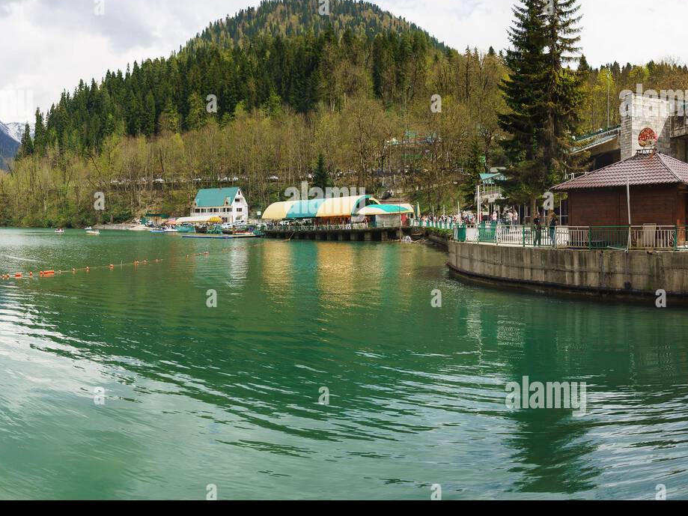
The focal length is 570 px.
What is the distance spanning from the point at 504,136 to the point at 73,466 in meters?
77.7

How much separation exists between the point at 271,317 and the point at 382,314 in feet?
14.7

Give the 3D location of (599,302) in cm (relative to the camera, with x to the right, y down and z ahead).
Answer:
(1132, 198, 2592)

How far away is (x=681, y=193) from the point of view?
28336 millimetres

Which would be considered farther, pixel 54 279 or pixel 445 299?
pixel 54 279

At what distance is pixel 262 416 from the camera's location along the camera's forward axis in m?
11.4

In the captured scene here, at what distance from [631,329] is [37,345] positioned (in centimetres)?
2000

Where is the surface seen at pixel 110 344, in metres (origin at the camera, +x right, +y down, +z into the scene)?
(-7.49, 2.75, 18.19)

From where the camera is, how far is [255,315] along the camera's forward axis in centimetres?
2314

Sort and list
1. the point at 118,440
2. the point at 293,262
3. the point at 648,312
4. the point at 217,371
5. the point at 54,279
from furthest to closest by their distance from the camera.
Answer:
the point at 293,262 → the point at 54,279 → the point at 648,312 → the point at 217,371 → the point at 118,440

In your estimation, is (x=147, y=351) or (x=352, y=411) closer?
(x=352, y=411)

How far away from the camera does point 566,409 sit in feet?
38.9

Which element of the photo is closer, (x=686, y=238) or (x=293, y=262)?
(x=686, y=238)

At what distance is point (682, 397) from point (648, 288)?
46.4 ft

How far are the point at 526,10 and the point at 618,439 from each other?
1555 inches

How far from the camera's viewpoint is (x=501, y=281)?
31.1 meters

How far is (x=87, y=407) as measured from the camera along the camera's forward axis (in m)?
12.2

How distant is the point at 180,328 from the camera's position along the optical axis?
2055 cm

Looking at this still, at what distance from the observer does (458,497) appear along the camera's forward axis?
815 cm

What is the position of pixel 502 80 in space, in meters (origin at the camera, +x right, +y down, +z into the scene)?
(12.05, -13.51, 43.48)

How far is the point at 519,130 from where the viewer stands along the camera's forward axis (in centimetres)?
4314

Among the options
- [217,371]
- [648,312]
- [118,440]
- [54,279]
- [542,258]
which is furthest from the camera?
[54,279]
